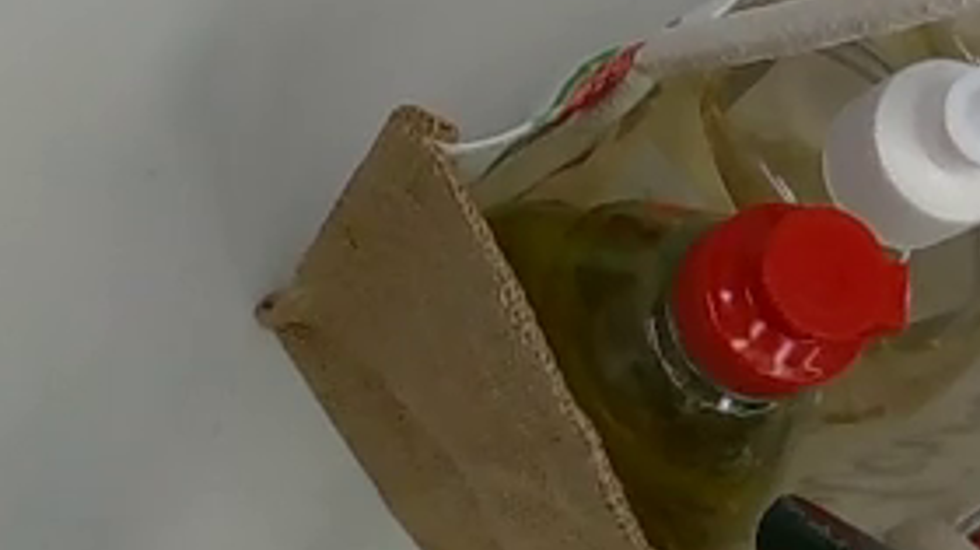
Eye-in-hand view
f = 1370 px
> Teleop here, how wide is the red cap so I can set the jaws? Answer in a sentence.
A grasp on the red cap requires a jaw opening of about 1.3 in.
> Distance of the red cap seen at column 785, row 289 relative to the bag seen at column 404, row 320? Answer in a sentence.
A straight line from the bag seen at column 404, row 320 to the red cap seen at column 785, row 289 would be 4.5 in long.
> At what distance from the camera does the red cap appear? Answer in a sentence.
The image puts the red cap at a depth of 8.1 in.
